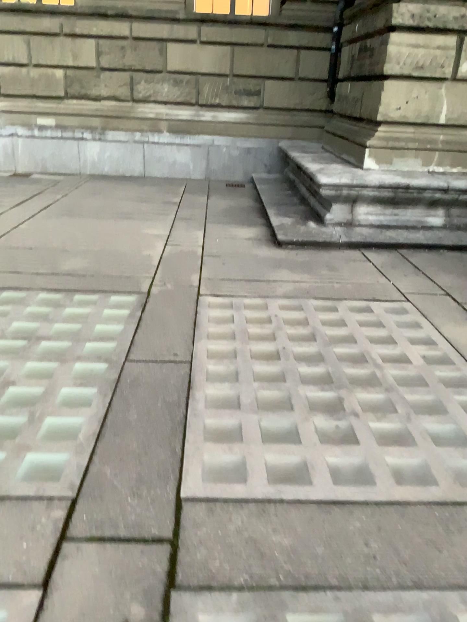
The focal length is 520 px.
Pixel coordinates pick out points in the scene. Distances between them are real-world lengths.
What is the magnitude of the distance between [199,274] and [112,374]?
1.81 metres

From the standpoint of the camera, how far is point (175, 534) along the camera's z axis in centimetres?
184

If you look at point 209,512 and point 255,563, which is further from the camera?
point 209,512

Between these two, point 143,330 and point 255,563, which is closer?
point 255,563

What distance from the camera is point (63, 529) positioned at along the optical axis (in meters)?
1.83

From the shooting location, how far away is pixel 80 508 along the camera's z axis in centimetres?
193

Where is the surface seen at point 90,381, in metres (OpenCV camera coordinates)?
(-0.77, 0.42, 2.80)

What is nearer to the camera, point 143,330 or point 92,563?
point 92,563

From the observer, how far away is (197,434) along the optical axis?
241cm

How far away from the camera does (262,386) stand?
2.86 metres

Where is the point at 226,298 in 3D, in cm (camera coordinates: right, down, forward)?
(-5, -4, 403)

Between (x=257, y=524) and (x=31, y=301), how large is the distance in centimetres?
258

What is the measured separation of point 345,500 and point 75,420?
1.29 meters

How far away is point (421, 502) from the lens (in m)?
2.05

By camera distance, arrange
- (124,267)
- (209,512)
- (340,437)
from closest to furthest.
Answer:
(209,512) → (340,437) → (124,267)

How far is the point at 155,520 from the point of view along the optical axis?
6.27ft

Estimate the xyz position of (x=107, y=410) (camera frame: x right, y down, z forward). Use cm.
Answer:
(-62, 53, 254)

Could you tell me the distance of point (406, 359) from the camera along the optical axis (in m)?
3.25

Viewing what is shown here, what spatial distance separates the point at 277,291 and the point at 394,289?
1.02 meters

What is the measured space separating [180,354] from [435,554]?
5.84ft

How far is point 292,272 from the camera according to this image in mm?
4742

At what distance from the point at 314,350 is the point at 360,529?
1.51 meters

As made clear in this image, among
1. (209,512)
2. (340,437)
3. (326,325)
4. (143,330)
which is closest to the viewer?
(209,512)
